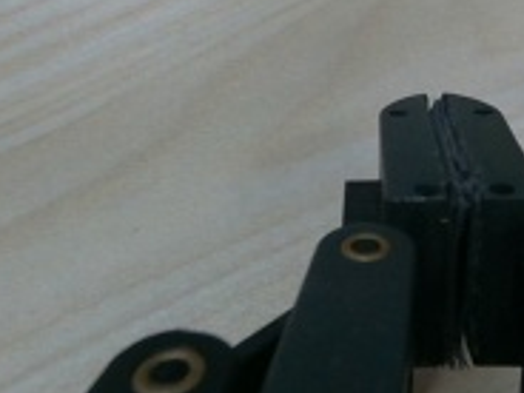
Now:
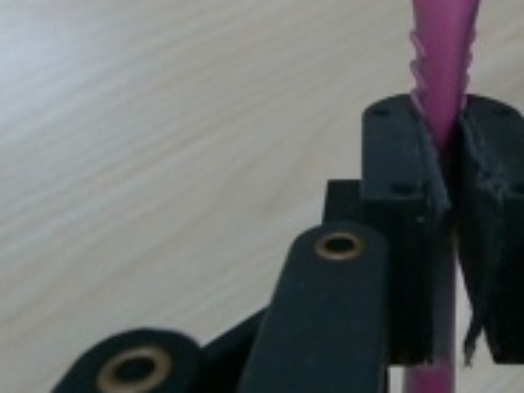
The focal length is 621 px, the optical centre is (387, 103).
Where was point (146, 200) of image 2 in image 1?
[63, 120]
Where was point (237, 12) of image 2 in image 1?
out of view
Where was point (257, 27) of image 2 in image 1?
out of view
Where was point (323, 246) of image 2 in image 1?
on the gripper
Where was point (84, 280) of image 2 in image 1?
out of view
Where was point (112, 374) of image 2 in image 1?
on the gripper
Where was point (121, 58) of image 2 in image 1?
out of view
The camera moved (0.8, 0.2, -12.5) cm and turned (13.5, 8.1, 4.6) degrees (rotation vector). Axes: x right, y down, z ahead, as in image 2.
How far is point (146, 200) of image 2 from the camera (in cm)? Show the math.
Match in image 1: (63, 120)
Lens distortion: small
With the camera's turn undone = (63, 120) rotated by (-13.5, -8.1, -4.6) degrees = (-67, 313)
Parallax in x = -67 − 146 = -213 px
Pixels from centre = -67 − 387 = -454 px
Depth = (focal length × move right − pixels from centre × move ahead) ÷ parallax = (621 × 0.8 − (-454) × (-12.5)) ÷ (-213) = (496.8 − 5675) ÷ (-213) = -5178.2 ÷ (-213) = 24.3 cm
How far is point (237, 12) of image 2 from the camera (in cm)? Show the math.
Match in image 1: out of view, so can't triangulate
Estimated depth ≈ 32.6 cm
